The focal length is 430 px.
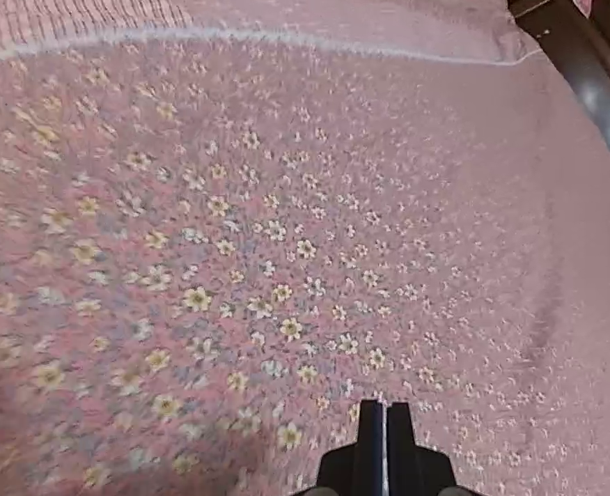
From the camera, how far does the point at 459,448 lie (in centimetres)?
27.2

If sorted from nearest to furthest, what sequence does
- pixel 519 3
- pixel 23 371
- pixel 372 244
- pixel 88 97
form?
1. pixel 23 371
2. pixel 88 97
3. pixel 372 244
4. pixel 519 3

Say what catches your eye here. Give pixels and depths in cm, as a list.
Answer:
- bedspread (186, 246): 22.3 cm

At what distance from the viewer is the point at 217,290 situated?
22.2cm

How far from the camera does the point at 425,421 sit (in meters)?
0.265

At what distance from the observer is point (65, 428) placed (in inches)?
5.87

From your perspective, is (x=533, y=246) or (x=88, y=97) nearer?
(x=88, y=97)

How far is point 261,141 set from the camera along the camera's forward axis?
0.290 meters

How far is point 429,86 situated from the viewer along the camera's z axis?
533 mm

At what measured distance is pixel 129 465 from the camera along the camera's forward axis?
157 millimetres

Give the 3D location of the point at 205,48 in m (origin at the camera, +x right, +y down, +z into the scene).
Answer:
(-0.077, -0.149, 0.300)

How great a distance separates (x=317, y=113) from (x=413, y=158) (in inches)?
4.56

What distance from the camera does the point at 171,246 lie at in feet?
0.713

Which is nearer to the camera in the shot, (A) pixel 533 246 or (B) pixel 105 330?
(B) pixel 105 330

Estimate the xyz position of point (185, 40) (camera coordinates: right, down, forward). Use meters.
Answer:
(-0.091, -0.152, 0.289)

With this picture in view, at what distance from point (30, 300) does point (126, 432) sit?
70 millimetres

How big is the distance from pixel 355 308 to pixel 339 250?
0.131ft

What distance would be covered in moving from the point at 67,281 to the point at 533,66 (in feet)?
4.316
